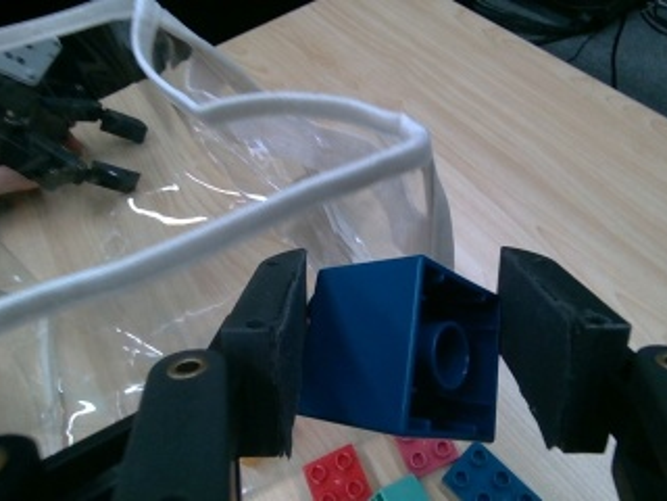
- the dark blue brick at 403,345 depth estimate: 8 centimeters
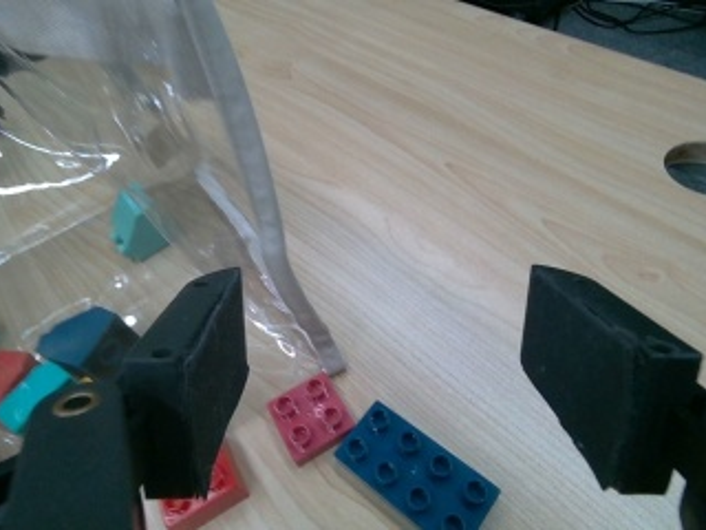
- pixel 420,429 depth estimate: 21 centimeters
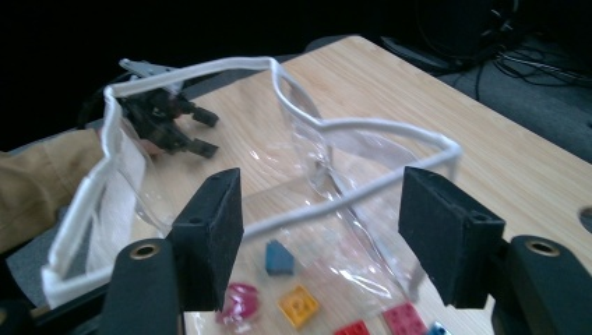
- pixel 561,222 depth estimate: 36 centimeters
